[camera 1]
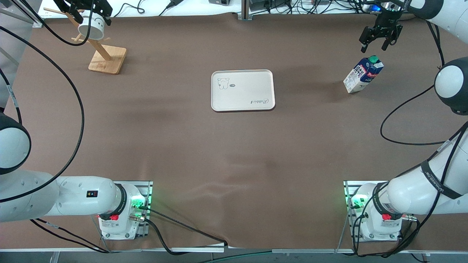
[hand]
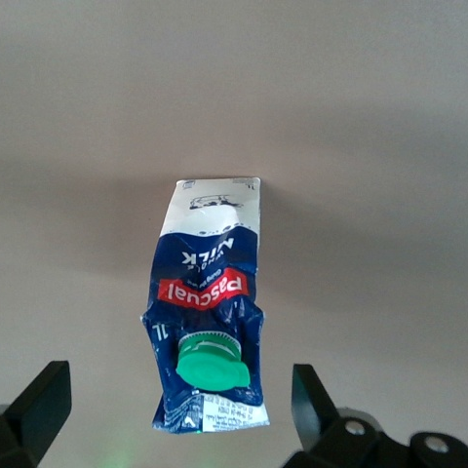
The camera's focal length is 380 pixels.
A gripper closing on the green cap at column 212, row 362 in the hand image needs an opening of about 31 mm.
